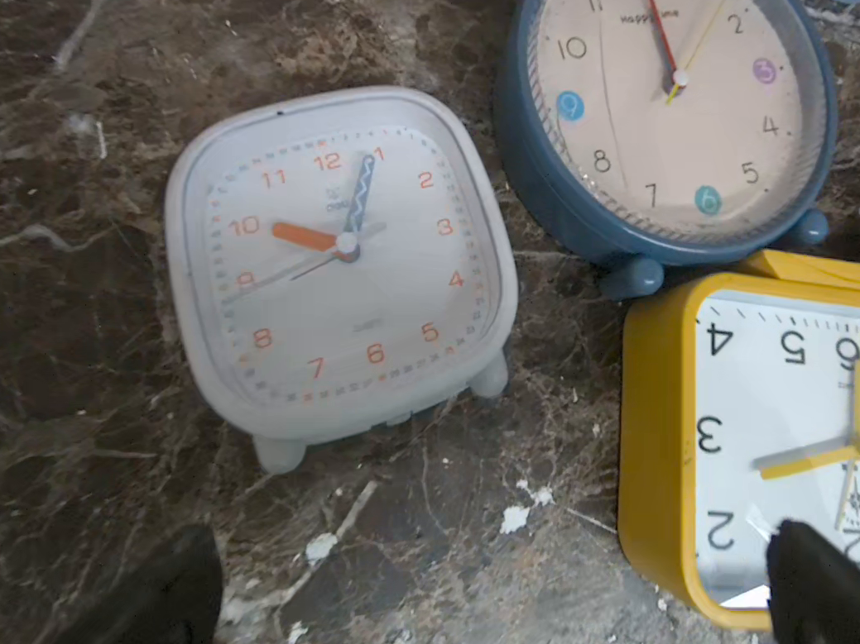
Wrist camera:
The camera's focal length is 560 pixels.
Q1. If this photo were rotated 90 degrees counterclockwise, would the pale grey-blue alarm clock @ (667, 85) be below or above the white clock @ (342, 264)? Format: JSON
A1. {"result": "above"}

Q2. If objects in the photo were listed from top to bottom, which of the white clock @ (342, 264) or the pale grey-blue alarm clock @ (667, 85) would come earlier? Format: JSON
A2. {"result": "the pale grey-blue alarm clock"}

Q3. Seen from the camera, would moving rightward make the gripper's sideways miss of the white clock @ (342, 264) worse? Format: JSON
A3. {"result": "yes"}

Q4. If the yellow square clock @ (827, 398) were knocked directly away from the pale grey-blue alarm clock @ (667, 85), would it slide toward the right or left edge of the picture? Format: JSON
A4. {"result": "right"}

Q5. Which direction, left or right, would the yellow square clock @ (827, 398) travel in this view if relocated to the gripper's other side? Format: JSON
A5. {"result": "left"}

